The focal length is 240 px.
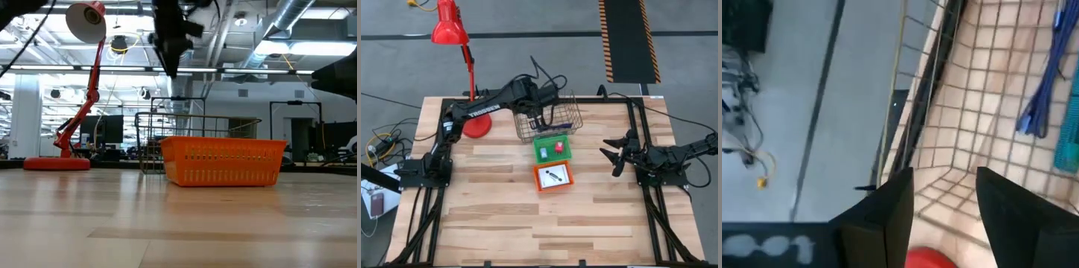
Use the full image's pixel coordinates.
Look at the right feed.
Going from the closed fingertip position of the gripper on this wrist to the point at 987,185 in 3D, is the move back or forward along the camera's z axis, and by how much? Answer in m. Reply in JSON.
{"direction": "back", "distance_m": 0.022}

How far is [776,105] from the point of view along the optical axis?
2.409 metres

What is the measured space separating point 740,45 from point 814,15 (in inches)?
31.33

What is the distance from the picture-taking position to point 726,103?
2948 mm

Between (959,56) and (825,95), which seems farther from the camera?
(825,95)

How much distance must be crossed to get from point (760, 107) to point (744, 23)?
0.758 metres

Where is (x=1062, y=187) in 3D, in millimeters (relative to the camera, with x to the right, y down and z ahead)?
(196, 64, 270)

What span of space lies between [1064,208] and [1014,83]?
165 millimetres

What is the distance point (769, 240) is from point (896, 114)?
40.0 cm

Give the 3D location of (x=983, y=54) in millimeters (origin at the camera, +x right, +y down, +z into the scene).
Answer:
(114, -110, 321)

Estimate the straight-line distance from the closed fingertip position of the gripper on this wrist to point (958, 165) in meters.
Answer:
0.255

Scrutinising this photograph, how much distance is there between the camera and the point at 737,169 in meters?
2.919

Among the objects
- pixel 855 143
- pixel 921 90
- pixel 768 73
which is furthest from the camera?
pixel 768 73

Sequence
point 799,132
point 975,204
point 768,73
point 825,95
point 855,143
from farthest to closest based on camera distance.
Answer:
point 768,73
point 799,132
point 825,95
point 855,143
point 975,204

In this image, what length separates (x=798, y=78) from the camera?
217.2cm

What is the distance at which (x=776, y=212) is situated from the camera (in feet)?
8.149

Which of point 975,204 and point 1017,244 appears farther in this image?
point 975,204

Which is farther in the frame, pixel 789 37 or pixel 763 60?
pixel 763 60

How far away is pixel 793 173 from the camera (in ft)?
7.443

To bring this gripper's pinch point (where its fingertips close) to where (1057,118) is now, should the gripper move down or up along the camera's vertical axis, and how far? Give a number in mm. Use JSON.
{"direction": "up", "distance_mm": 39}

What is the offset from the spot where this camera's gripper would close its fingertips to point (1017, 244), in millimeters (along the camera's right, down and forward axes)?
(12, 12, -42)

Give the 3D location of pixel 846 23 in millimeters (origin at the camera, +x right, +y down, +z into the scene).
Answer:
(-394, -808, 1812)

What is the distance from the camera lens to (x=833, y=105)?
75.75 inches

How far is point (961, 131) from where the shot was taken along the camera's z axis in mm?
349

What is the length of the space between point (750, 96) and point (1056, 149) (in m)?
3.016

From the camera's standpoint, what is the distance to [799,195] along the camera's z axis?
2.227 meters

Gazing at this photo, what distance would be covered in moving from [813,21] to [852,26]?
1.557ft
